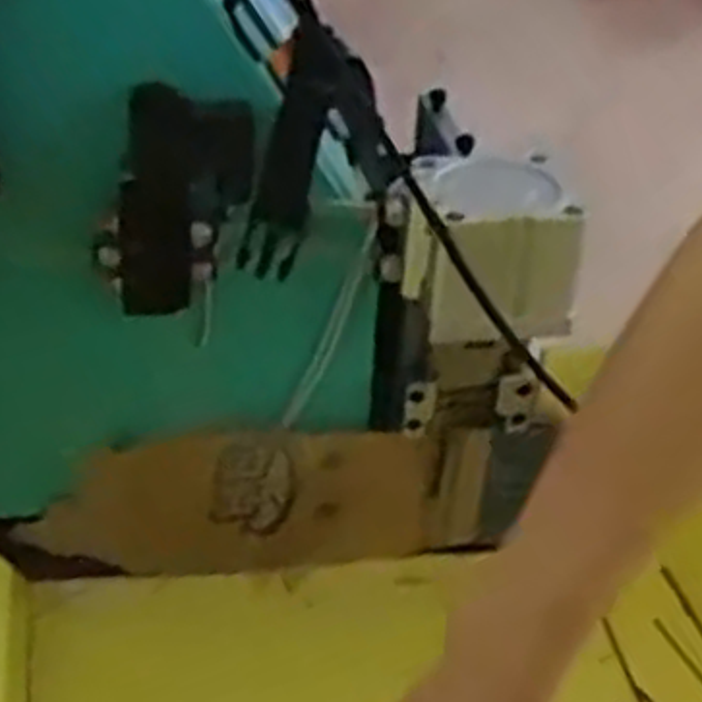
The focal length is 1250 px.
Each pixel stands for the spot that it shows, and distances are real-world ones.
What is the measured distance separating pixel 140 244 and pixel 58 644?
25.1cm

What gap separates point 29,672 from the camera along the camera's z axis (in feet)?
2.264

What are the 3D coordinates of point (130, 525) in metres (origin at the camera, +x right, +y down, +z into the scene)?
(-0.130, 0.103, 0.729)

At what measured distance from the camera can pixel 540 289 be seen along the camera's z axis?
2.128 feet

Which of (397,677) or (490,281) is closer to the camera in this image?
(490,281)

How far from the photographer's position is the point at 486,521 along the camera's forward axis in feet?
2.574

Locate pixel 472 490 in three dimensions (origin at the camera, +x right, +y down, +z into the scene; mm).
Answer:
(74, 85, 770)

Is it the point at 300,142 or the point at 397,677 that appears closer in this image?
the point at 300,142

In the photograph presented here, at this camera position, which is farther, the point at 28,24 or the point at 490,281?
the point at 490,281

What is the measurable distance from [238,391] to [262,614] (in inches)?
5.41

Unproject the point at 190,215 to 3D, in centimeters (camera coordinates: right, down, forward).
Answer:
(-8.0, -6.7, 62.3)

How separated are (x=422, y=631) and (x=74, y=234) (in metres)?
0.327

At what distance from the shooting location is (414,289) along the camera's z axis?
662 millimetres

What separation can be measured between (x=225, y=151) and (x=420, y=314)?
0.476 ft

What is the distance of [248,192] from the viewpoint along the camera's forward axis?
628mm

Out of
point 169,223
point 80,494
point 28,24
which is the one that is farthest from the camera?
point 80,494

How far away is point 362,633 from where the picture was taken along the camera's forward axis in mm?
761

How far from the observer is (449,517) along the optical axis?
77.7cm

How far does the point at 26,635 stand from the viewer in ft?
2.283

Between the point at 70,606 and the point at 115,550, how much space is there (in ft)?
0.140

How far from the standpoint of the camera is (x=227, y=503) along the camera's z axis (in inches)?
28.96

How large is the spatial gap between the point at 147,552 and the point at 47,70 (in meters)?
0.304

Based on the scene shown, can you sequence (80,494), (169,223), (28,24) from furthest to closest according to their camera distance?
(80,494), (169,223), (28,24)
